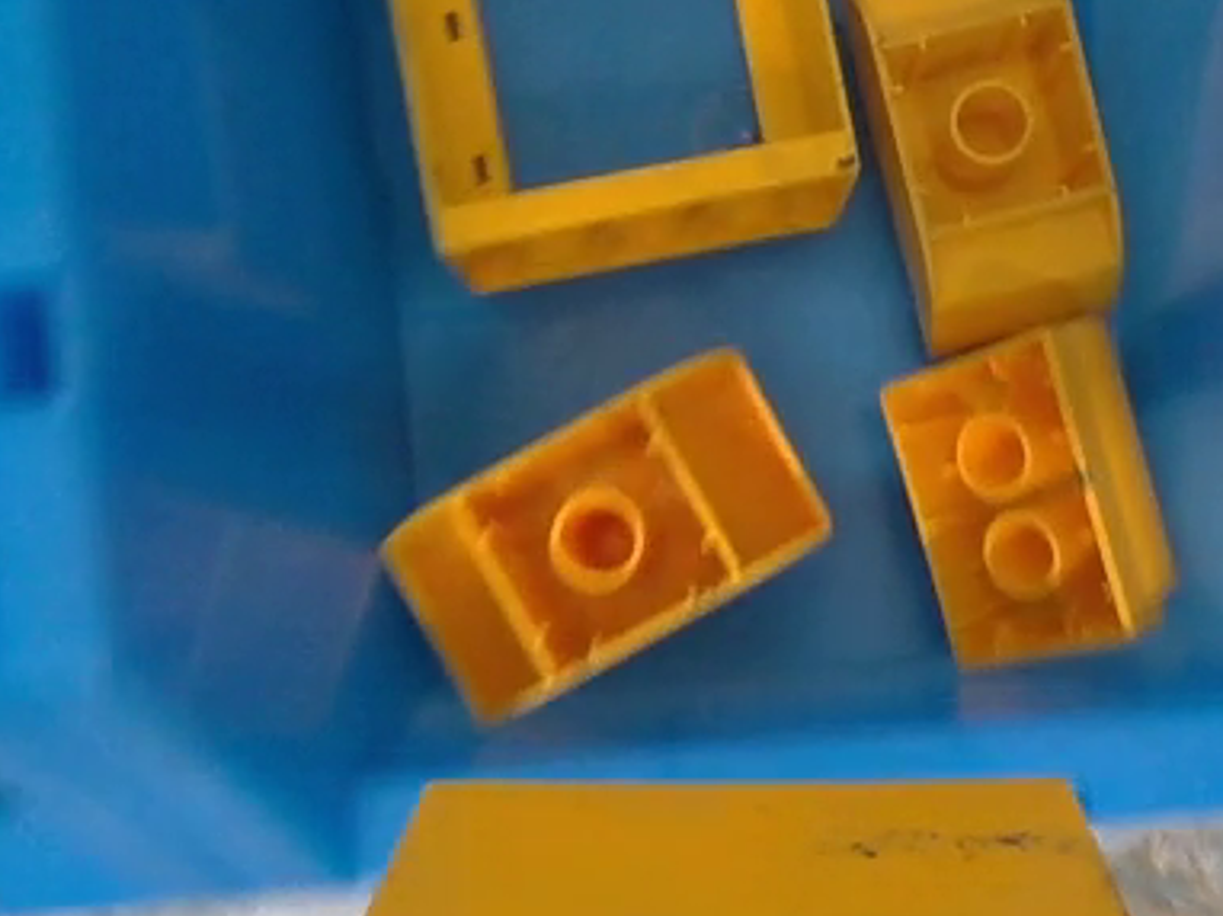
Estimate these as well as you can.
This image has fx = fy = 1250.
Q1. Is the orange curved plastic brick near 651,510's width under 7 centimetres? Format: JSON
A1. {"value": true}

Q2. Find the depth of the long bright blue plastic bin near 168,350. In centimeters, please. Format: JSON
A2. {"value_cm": 12.8}

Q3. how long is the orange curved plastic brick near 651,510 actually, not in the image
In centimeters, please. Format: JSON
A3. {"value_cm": 6.1}

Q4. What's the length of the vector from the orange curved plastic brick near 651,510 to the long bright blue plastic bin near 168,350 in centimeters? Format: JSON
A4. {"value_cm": 7.2}

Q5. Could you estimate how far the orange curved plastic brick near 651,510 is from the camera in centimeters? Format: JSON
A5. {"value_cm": 18.2}

